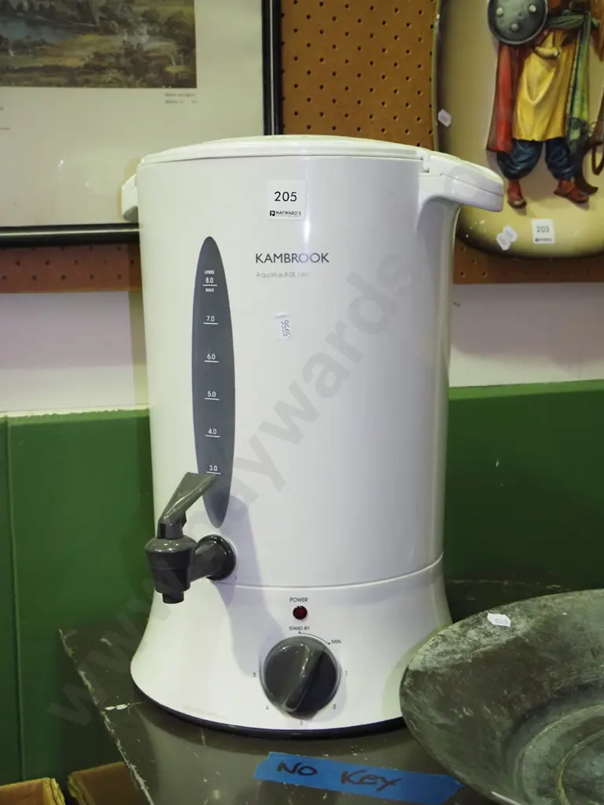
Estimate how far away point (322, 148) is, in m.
0.802
